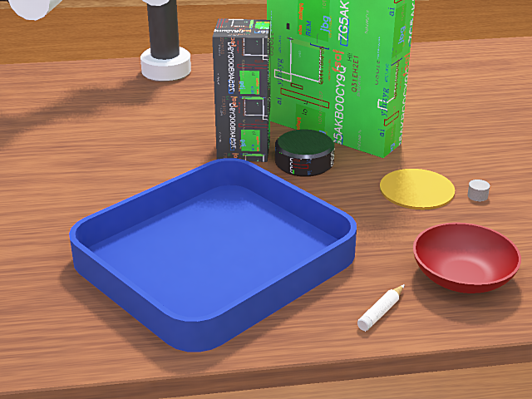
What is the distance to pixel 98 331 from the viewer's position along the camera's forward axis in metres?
0.912

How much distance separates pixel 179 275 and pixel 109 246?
0.109 m

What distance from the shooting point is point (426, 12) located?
4.302 meters

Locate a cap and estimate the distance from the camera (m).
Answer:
(478, 190), 1.124 m

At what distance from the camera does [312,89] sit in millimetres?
1254

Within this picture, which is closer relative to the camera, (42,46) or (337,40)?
(337,40)

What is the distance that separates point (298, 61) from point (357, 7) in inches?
5.49

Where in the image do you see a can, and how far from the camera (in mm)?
[304,153], 1174 mm

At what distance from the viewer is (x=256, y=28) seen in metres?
1.151

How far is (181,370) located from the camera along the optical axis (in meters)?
0.862

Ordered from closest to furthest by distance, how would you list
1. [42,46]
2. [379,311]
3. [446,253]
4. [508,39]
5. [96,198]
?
[379,311], [446,253], [96,198], [508,39], [42,46]

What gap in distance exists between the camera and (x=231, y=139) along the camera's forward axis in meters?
1.207

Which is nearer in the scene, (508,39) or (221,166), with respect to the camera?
(221,166)

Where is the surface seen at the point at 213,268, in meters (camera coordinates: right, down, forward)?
(-0.062, 0.082, 1.002)

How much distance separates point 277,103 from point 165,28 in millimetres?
262

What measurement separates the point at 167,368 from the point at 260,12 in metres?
3.610

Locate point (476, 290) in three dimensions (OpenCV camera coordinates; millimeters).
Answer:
(233, 100, 934)

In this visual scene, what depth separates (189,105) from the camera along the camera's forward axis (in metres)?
1.384

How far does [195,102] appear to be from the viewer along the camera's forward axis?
1.392 metres
